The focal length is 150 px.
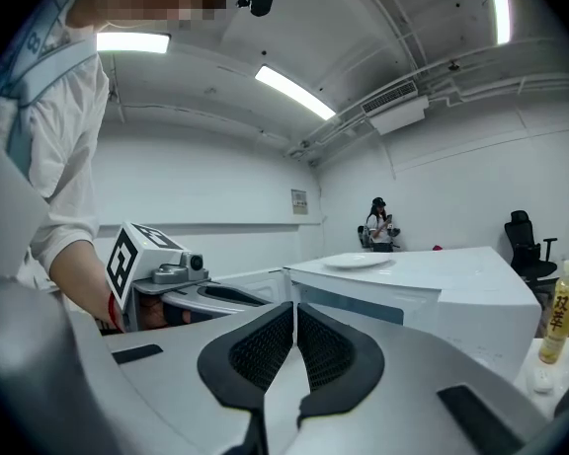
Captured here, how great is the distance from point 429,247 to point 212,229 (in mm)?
3459

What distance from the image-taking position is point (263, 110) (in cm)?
213.4

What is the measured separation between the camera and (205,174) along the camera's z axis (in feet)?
7.045

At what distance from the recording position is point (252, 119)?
2.175 metres

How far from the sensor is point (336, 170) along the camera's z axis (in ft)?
10.307

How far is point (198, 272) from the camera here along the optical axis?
0.532ft

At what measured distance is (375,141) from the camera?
2381mm

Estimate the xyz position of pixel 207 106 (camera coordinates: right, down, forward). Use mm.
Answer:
(-1170, -1806, 1762)

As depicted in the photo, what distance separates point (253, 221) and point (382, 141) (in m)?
2.852

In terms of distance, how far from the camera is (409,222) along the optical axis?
204.9 centimetres

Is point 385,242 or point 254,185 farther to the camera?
point 254,185

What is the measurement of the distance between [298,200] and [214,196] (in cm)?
170.9

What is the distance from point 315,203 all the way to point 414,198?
6.832ft

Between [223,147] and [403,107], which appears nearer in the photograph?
[403,107]

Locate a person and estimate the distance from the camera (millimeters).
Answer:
[378,223], 2052 millimeters

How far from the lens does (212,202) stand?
2.187 meters

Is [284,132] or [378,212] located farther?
[284,132]

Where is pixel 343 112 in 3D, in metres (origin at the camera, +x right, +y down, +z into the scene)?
(0.859, -1.755, 1.830)
